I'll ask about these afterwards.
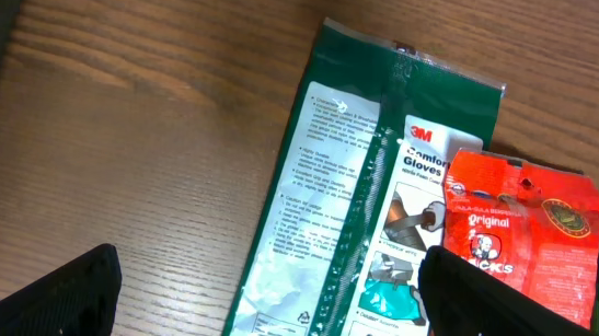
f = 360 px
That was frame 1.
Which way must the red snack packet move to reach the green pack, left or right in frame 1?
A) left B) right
A)
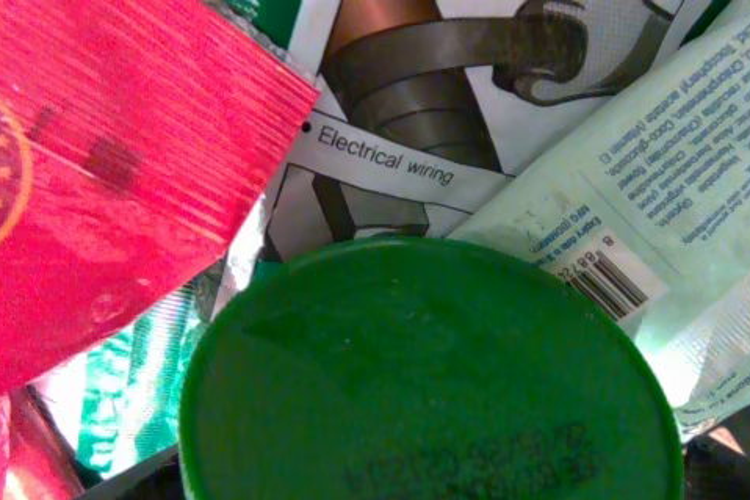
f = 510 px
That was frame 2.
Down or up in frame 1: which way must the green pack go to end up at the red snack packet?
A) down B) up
A)
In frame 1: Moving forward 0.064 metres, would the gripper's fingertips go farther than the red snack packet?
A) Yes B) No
B)
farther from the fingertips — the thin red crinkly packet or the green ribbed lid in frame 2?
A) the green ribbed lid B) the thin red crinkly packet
B)
